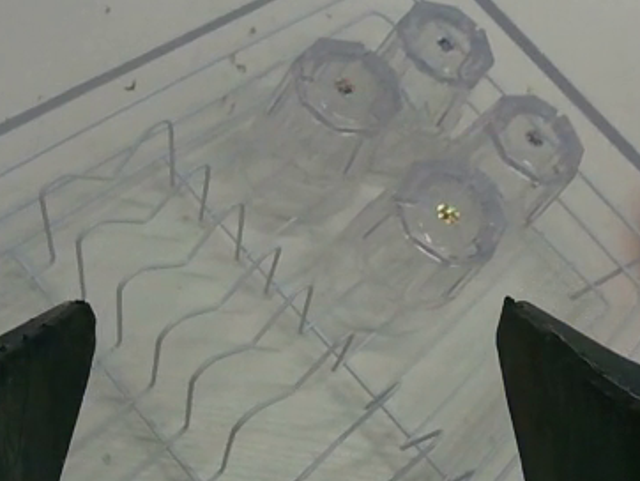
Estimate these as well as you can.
(1) Depth reading at the point at (312, 474)?
1: 56.9cm
2: 80.9cm
3: 40.1cm
Solution: 3
(2) Estimate how far the point at (89, 287) lies from the point at (312, 474) in the physical scene.
1: 31.3cm
2: 17.0cm
Solution: 2
(3) What distance is the point at (197, 122) from the camera at?
1: 47.6cm
2: 78.9cm
Solution: 1
